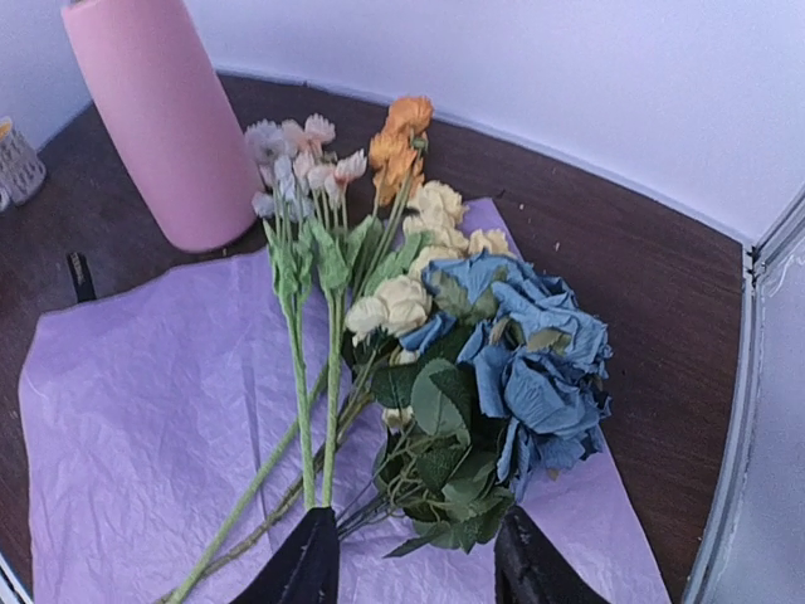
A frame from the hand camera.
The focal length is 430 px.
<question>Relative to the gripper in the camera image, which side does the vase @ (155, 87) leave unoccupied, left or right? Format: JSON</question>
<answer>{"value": "right"}</answer>
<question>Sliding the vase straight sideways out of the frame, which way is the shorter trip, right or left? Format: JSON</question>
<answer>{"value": "left"}</answer>
